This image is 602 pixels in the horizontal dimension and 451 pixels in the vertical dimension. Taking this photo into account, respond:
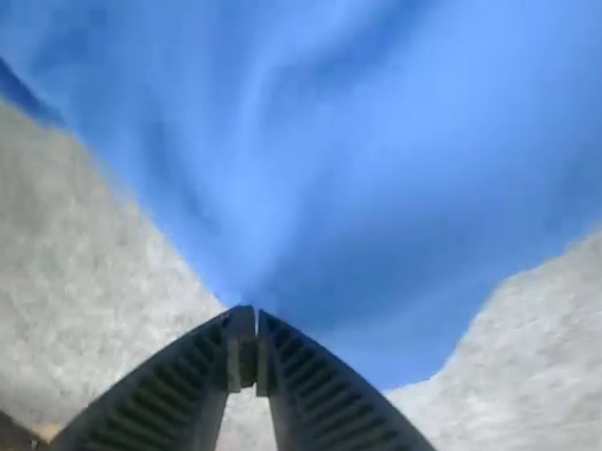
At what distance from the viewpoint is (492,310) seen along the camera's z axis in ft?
0.590

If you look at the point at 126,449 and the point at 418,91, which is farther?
the point at 418,91

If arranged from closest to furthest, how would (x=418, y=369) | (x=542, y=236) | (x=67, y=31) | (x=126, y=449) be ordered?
1. (x=126, y=449)
2. (x=67, y=31)
3. (x=542, y=236)
4. (x=418, y=369)

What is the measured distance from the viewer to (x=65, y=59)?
0.141m

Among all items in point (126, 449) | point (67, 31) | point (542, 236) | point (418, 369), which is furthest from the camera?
point (418, 369)

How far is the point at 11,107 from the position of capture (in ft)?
0.484

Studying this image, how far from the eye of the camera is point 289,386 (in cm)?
10.4

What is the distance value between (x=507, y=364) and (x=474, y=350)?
14mm

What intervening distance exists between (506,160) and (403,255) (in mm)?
40

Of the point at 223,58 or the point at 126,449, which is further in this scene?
the point at 223,58

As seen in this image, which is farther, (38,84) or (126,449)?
(38,84)

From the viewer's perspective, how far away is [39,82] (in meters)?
0.144

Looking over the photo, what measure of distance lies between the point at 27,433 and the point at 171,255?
0.120 meters

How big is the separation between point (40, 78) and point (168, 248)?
0.061 metres

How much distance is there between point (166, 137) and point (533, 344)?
0.460 feet

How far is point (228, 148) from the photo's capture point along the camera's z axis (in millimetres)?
153

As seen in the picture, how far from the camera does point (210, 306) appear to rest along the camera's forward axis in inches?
7.24

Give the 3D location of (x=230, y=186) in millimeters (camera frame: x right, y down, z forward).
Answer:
(-21, -11, 158)

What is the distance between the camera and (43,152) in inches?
6.08

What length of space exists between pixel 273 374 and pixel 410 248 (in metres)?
0.073

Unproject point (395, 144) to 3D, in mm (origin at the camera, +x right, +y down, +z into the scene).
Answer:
(27, -23, 151)

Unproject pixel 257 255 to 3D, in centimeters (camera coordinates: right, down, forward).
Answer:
(-1.4, 1.0, 16.8)

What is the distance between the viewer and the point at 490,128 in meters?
0.148
